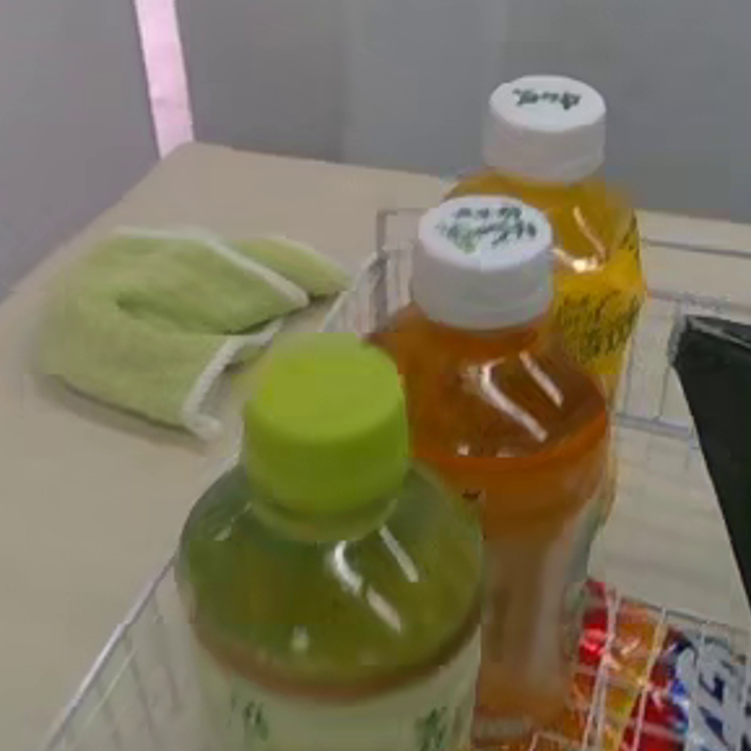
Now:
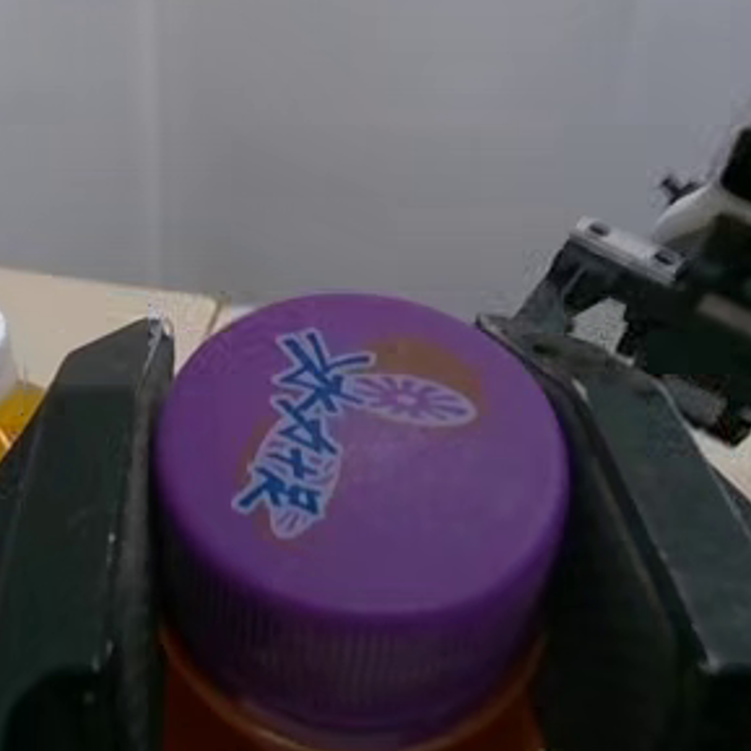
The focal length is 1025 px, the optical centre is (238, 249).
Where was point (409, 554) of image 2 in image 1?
out of view
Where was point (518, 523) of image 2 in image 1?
out of view
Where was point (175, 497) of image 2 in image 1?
on the gripper
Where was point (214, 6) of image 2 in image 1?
out of view
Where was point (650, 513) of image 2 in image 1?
on the gripper
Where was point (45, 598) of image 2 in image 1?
on the gripper
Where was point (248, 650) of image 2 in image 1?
on the gripper
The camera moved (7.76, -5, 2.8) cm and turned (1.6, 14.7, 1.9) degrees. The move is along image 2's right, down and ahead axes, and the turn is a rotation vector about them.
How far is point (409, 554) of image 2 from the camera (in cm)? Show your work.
Same point in image 1: out of view, so can't triangulate
Estimated depth ≈ 6.6 cm
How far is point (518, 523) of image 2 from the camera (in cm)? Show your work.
Same point in image 1: out of view, so can't triangulate
Estimated depth ≈ 6.8 cm
